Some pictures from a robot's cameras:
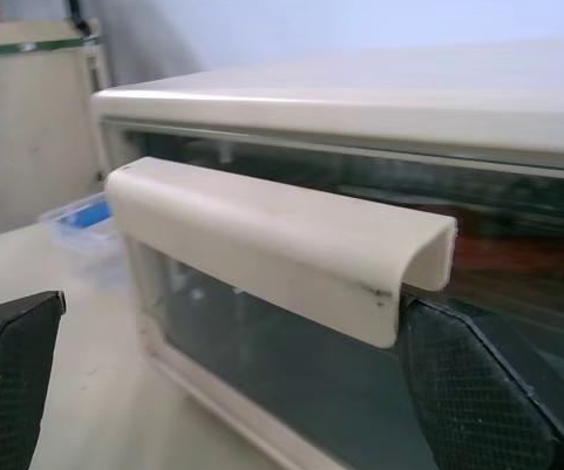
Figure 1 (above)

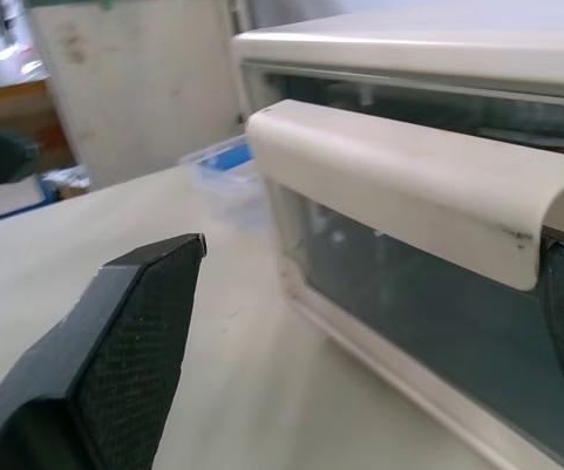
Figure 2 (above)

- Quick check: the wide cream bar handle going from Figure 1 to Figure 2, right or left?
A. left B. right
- B.
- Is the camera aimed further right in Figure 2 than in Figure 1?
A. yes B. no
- B.
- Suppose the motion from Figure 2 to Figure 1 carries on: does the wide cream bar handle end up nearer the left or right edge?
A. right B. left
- B.
